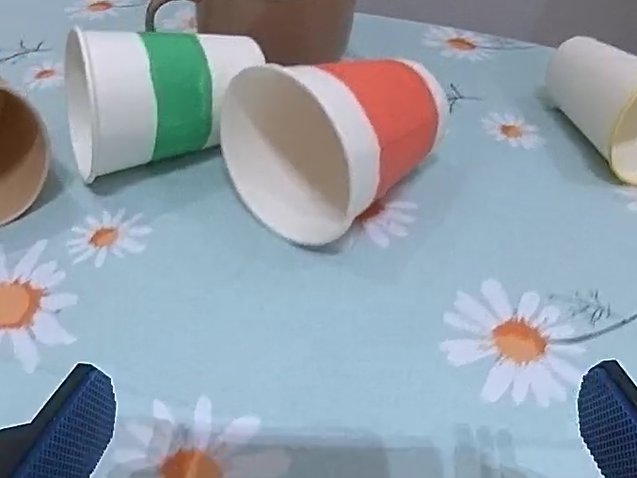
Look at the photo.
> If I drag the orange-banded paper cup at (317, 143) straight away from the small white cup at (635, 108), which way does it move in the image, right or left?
left
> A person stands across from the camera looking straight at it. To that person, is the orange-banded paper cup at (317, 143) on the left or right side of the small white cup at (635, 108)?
right
